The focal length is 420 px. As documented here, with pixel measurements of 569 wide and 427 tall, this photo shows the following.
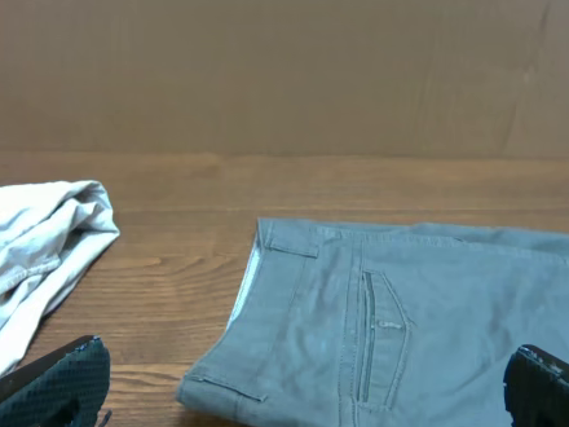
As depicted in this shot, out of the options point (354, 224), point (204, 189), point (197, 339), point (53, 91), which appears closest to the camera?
point (197, 339)

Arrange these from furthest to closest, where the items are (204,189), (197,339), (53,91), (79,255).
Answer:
(53,91) → (204,189) → (79,255) → (197,339)

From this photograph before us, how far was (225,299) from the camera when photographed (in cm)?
35.0

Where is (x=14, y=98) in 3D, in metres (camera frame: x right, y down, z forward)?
(-0.349, -0.149, 0.562)

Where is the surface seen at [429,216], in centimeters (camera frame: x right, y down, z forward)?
(16.6, 0.4, 47.0)

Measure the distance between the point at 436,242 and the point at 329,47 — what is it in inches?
11.10

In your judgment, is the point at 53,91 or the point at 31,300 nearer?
the point at 31,300

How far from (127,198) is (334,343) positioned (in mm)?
306

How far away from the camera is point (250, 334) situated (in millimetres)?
311

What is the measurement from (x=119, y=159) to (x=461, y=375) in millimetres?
493

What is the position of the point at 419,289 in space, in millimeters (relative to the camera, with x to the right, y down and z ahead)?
(119, 66, 362)

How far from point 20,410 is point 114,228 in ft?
1.224

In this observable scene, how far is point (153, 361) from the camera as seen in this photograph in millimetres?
296

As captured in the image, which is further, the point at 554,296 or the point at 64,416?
the point at 554,296

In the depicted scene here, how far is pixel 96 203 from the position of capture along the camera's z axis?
40.8cm

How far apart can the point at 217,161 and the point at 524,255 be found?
0.394 m

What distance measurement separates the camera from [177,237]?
427 millimetres

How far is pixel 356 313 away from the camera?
33.4cm

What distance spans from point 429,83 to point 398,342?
1.259 feet

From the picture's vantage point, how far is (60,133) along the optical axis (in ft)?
1.934

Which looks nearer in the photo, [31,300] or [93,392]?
[93,392]

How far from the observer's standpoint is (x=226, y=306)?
344 mm

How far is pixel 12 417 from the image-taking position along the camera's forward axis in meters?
0.068
